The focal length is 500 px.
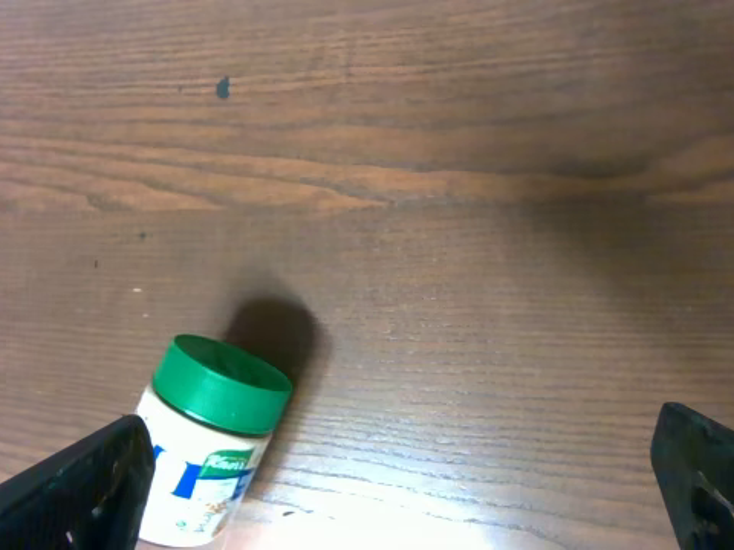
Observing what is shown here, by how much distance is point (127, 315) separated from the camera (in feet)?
1.057

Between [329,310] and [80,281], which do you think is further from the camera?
[80,281]

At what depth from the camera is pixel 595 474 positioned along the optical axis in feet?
0.783

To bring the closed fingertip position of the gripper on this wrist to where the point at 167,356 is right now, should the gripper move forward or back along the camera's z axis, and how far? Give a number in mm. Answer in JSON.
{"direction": "forward", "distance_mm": 145}

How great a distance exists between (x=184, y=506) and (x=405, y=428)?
0.113 m

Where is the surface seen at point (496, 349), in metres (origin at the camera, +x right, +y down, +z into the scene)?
(0.069, 0.039, 0.260)

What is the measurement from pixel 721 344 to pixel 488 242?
0.408 ft

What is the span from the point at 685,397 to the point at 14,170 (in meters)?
0.450

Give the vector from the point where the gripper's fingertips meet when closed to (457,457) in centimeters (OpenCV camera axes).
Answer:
(4.3, 6.1, 16.2)

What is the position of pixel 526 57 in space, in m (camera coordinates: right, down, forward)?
(0.093, -0.126, 0.281)

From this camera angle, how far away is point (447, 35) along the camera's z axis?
0.970ft

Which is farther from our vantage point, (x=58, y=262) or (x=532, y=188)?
(x=58, y=262)

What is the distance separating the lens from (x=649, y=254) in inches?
9.74

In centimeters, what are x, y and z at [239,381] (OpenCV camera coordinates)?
(-5.9, 4.9, 23.4)

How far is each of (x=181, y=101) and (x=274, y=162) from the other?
0.086 meters

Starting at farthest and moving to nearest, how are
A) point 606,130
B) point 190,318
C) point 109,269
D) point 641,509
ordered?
point 109,269
point 190,318
point 606,130
point 641,509

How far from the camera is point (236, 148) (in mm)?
321

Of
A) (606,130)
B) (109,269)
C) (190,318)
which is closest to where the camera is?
(606,130)

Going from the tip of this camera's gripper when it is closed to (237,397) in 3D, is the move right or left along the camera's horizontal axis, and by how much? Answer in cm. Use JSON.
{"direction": "left", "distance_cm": 6.4}

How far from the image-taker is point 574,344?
250 millimetres

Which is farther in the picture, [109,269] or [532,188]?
[109,269]

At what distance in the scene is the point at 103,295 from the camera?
0.330 metres

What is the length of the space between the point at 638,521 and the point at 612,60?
24.2 cm

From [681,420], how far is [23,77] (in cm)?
46.2

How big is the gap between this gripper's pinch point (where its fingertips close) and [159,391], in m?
0.173

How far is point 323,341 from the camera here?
286mm

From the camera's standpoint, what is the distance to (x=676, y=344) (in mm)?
238
